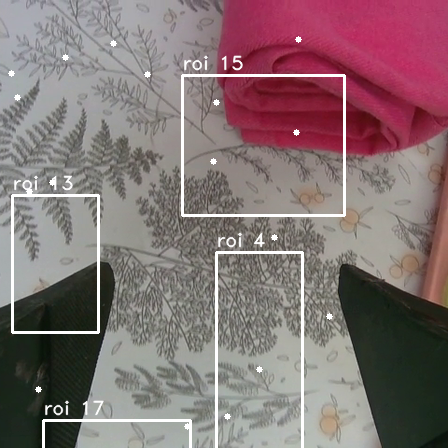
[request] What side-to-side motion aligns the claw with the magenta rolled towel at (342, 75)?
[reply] 5.0 centimetres to the right
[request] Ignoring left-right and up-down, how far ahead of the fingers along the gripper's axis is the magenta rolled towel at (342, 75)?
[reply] about 6.8 centimetres
